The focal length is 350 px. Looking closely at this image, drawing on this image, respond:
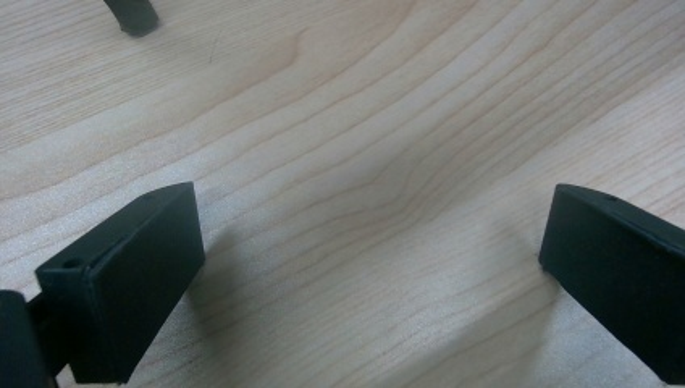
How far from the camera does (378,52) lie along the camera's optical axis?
0.160 metres

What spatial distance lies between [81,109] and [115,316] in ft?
0.409

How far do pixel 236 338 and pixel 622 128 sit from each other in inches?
6.94

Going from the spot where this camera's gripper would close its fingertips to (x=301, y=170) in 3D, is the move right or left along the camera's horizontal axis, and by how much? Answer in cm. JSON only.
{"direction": "left", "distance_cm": 2.6}

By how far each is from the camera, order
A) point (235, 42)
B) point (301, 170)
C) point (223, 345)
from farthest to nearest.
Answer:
point (235, 42) → point (301, 170) → point (223, 345)

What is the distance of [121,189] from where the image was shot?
137mm

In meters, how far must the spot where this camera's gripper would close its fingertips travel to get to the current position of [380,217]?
0.024

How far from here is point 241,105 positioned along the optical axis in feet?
0.493

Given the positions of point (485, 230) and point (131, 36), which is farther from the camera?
point (131, 36)

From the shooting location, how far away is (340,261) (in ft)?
0.423

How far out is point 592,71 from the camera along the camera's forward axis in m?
0.157

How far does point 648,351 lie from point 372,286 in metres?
0.076

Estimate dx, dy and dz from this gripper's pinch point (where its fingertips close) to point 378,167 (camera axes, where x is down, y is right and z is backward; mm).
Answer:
(-13, 5, -30)

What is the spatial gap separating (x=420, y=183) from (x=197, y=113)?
9.8cm

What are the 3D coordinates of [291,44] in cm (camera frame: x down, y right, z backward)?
(-6.9, -2.3, -16.1)

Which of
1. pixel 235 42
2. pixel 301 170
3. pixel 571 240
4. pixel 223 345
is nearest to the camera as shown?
pixel 571 240

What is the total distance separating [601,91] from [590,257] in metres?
0.111

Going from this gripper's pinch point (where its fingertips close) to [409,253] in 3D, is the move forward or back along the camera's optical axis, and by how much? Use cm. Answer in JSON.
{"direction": "forward", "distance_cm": 1.8}

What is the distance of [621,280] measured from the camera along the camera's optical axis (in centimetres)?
7.3

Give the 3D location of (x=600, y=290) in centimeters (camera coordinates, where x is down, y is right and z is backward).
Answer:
(2.2, 5.8, -7.9)

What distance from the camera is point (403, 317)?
0.123 meters

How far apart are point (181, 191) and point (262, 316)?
0.056m

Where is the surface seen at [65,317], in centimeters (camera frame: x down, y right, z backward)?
(2.2, -4.8, -6.1)

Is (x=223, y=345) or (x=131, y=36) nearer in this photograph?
(x=223, y=345)

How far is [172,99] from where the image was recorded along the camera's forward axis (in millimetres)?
151

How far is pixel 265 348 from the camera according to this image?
0.119m
